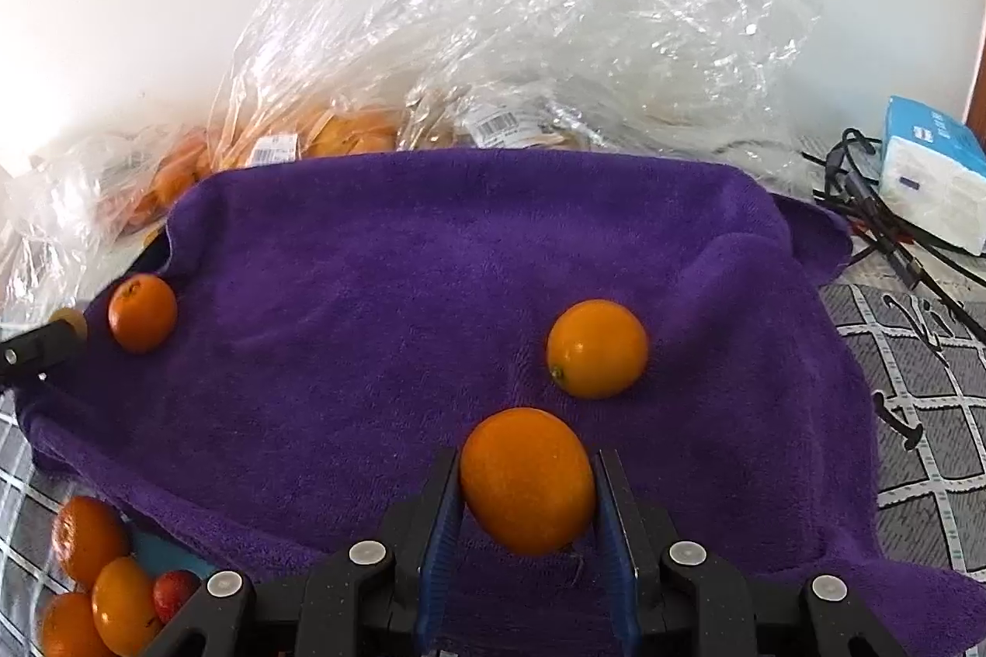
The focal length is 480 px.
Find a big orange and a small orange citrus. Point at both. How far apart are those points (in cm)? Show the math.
Big orange: pixel (528, 486), depth ≈ 9.9 cm
Small orange citrus: pixel (597, 343), depth ≈ 15.1 cm
Offset in the image plane ≈ 3.8 cm
Depth offset = 15.1 − 9.9 = 5.2 cm
Total distance = √(offset in the image plane² + depth offset²) = √(3.8² + 5.2²) = 6.4 cm
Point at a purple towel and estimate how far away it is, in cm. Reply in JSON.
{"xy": [364, 308], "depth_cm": 20.4}
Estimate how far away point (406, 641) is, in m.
0.063
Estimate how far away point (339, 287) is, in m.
0.215
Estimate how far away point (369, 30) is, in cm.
28.1
